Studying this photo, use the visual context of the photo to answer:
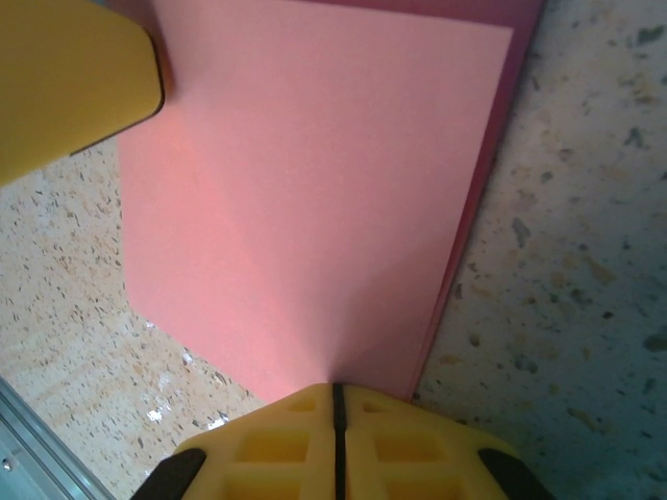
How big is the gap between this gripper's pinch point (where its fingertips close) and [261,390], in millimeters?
26

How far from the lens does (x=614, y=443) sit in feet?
0.209

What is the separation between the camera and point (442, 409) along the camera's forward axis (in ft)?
0.260

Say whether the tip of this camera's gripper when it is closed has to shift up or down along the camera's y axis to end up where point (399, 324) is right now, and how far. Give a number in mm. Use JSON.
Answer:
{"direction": "up", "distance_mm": 21}

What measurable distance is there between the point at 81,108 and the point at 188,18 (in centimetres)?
3.3

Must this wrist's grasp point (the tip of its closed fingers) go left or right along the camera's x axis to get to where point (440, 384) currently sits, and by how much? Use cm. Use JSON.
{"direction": "right", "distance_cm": 1.9}

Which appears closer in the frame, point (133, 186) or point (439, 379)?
point (439, 379)

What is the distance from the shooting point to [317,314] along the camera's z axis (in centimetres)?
8.8

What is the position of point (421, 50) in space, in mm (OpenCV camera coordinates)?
(13, -30, 60)

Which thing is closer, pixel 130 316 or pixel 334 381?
pixel 334 381

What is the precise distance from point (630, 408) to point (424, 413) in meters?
0.032

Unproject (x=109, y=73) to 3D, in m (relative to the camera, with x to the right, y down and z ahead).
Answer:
(-0.037, -0.030, 0.066)

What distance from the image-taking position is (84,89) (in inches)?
2.48

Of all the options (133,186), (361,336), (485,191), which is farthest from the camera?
(133,186)

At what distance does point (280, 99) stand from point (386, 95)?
0.071 feet

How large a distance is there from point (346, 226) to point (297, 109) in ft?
0.077

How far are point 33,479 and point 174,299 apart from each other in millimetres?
274

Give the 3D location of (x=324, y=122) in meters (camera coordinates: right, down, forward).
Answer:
(-0.002, -0.023, 0.073)

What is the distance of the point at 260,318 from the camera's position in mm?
99

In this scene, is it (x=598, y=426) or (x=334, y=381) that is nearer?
(x=598, y=426)

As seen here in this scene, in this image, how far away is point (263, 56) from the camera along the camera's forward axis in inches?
2.97

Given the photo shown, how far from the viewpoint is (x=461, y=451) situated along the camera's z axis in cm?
6.2

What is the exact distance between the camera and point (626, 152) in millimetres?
52

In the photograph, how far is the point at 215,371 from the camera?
0.119 metres

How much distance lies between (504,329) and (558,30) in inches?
1.74

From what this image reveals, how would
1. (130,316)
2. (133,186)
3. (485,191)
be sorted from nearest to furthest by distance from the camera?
(485,191)
(133,186)
(130,316)

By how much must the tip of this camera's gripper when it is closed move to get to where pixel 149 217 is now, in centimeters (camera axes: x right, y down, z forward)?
(-5.2, -4.5, 1.9)
